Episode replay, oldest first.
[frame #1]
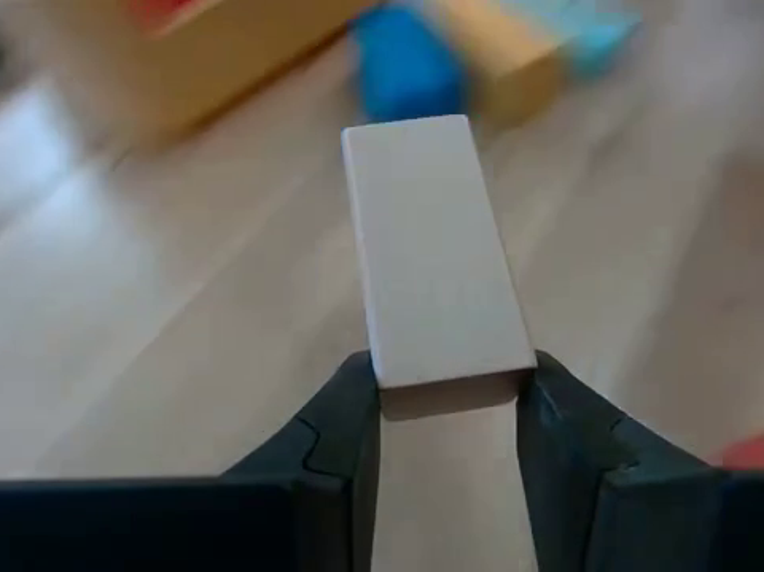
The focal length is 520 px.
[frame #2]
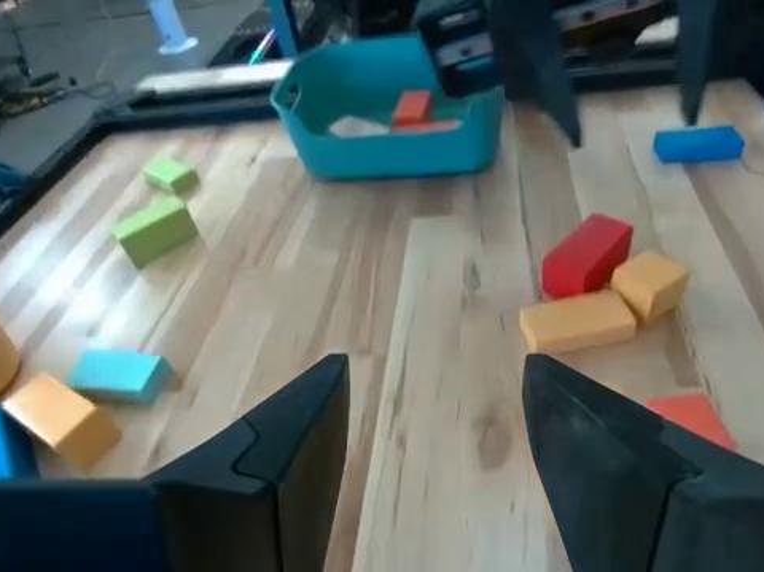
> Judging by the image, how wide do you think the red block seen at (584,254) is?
3.8cm
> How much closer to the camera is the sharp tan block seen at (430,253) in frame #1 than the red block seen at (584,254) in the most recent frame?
21.7cm
